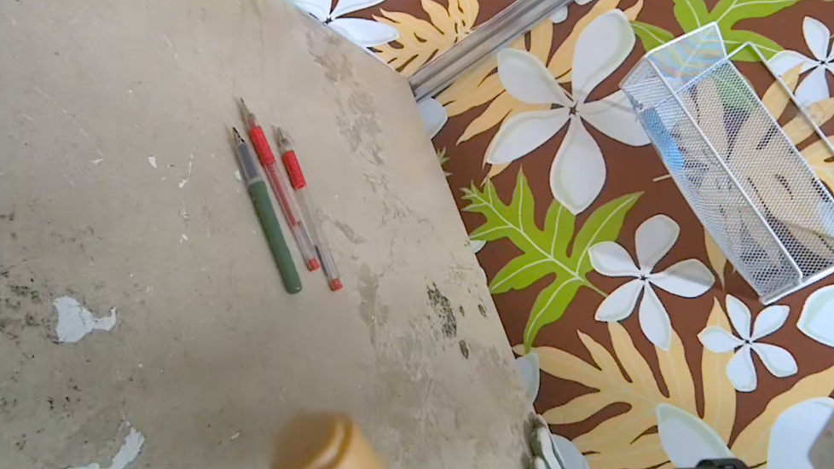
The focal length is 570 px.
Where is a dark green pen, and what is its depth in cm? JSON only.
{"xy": [242, 148], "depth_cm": 42.1}
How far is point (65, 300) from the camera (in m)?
0.265
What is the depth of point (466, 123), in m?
0.884
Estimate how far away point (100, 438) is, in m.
0.252
